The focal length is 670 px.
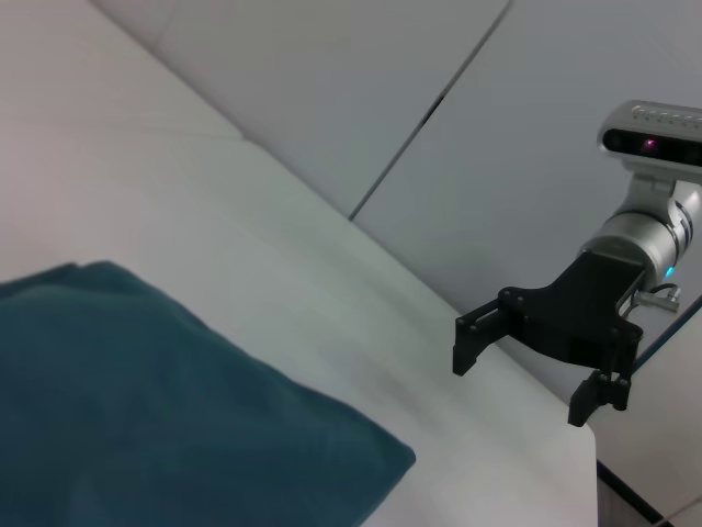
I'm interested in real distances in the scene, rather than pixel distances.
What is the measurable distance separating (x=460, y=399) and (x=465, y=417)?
1.03 inches

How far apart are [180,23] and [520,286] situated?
1.866 feet

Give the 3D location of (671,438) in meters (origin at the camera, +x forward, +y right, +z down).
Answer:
(2.284, 1.110, 0.581)

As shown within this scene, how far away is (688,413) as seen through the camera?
88.40 inches

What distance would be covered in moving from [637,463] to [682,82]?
1969 millimetres

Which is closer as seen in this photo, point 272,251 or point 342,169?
point 272,251

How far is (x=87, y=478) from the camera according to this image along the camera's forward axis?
292 millimetres

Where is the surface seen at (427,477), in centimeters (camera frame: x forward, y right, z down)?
(46.9, 5.8, 14.7)

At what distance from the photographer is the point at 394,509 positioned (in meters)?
0.414

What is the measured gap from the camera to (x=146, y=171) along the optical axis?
1.971ft

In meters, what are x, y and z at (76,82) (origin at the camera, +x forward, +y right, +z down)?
(0.674, -0.267, -0.184)

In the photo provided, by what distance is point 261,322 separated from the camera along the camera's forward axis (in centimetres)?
50.3

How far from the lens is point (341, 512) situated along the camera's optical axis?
378 millimetres

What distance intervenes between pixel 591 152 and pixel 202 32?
52.4 cm

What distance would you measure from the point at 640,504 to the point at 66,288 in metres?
2.456

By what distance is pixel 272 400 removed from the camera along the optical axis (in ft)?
1.393

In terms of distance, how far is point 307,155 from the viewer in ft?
2.881

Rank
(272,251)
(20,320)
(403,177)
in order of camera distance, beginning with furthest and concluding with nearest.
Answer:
1. (403,177)
2. (272,251)
3. (20,320)

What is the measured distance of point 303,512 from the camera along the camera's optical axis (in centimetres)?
35.8

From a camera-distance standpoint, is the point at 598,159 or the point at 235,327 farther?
the point at 598,159

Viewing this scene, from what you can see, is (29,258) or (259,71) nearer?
(29,258)

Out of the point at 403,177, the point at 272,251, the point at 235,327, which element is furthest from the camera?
the point at 403,177

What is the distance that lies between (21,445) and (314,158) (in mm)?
638
